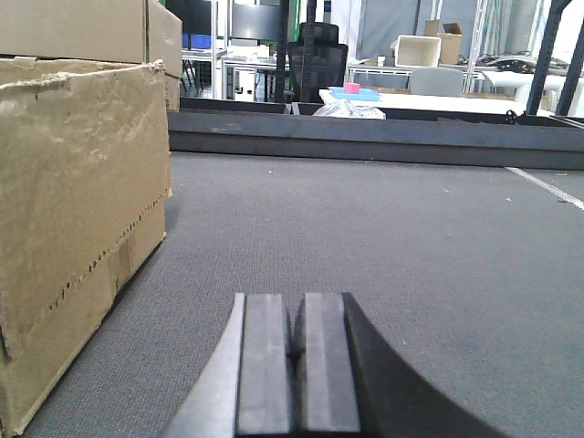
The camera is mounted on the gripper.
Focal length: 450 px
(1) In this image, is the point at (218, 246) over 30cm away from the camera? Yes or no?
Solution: yes
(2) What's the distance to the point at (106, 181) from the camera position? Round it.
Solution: 35cm
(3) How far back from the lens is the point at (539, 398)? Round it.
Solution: 32cm
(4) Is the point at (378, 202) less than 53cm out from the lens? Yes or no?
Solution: no
